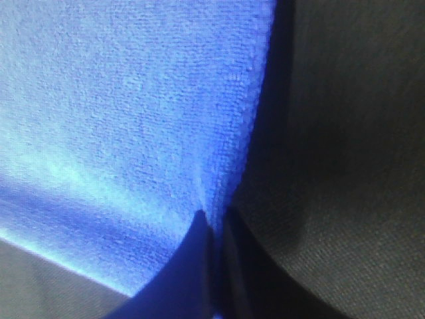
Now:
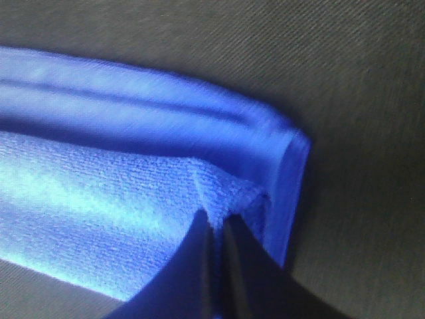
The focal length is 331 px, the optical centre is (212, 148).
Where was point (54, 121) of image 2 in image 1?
out of view
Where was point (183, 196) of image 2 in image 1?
moved
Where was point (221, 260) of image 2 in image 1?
on the gripper
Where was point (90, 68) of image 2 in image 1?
out of view
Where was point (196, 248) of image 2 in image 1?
on the gripper
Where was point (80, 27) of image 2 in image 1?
out of view
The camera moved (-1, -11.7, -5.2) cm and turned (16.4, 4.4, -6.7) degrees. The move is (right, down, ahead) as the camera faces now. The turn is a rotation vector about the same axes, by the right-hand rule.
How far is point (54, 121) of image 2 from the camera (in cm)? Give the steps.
Match in image 1: out of view, so can't triangulate
Estimated depth ≈ 17.8 cm
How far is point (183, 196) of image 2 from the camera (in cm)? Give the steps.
Match in image 1: it moved, so can't triangulate
Estimated depth ≈ 14.5 cm
